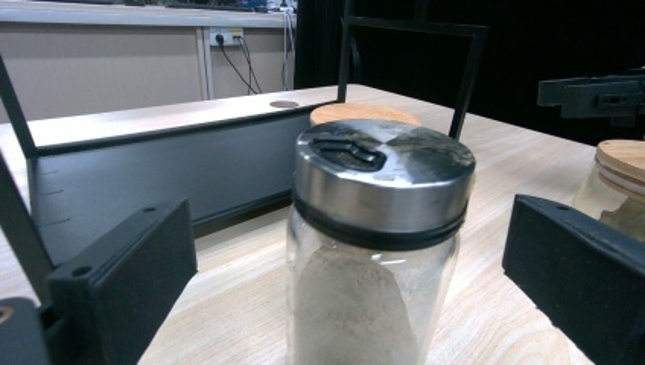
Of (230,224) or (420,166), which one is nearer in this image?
(420,166)

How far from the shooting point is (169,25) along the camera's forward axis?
171.5 centimetres

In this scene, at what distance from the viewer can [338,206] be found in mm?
97

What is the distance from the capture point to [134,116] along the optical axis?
0.540 m

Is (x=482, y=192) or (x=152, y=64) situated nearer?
(x=482, y=192)

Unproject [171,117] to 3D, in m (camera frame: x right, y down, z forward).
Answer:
(-0.253, -0.109, 0.549)

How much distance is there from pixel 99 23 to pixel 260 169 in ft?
5.577

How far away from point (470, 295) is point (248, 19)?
2052mm

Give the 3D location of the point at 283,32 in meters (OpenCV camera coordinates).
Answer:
(-0.261, -1.009, 2.210)

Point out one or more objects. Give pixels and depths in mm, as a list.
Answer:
- metal lid [385,163]: 102 mm
- shaker jar [376,251]: 98 mm

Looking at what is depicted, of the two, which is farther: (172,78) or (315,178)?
(172,78)

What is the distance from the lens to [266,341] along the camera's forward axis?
0.592ft

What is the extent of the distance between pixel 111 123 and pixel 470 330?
0.541 m

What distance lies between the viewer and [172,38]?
6.106ft

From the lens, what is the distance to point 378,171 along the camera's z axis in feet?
0.320

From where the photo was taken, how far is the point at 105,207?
0.282m

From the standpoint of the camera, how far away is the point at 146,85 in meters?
1.879

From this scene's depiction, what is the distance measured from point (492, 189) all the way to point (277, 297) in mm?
285
